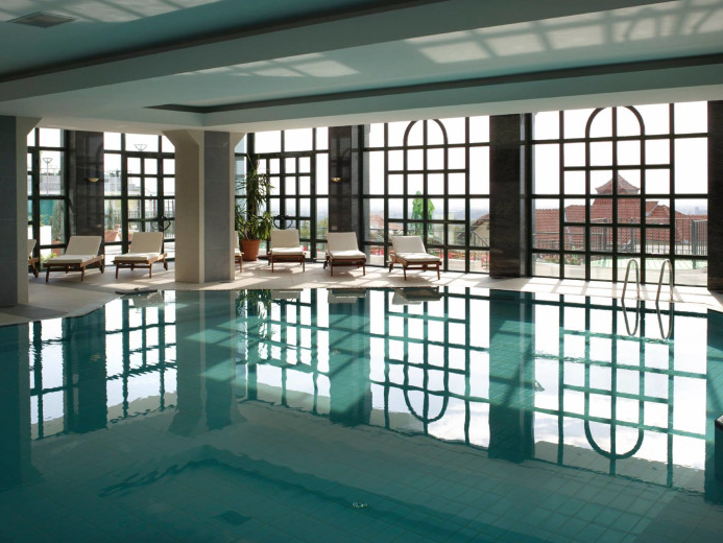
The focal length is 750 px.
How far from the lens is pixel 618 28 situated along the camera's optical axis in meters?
6.92

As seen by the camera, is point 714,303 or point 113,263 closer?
point 714,303

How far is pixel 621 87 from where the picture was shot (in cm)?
948

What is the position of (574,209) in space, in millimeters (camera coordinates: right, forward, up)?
(4451, 15514, 1298)

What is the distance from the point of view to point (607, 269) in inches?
598

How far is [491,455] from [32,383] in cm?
467

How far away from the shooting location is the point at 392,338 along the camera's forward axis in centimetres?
971

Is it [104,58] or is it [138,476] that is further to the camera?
[104,58]

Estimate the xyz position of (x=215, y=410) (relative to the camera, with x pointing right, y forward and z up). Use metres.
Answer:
(-1.27, 6.52, -1.21)

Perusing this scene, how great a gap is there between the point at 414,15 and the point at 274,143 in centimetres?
1408

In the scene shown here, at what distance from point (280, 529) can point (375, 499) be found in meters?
0.68

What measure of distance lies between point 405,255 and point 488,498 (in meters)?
11.5

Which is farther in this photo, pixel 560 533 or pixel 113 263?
pixel 113 263

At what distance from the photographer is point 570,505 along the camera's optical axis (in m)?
4.52

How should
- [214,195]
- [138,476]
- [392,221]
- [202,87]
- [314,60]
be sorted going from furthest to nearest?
1. [392,221]
2. [214,195]
3. [202,87]
4. [314,60]
5. [138,476]

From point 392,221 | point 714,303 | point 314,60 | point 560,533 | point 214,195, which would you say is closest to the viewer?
point 560,533

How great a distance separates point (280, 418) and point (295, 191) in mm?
13812

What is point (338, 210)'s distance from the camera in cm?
1857

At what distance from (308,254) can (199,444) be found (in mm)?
14068

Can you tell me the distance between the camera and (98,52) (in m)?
8.60

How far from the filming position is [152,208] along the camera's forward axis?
62.7ft

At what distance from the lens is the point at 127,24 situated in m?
7.10

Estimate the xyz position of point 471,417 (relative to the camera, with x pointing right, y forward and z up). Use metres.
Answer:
(0.94, 6.35, -1.24)
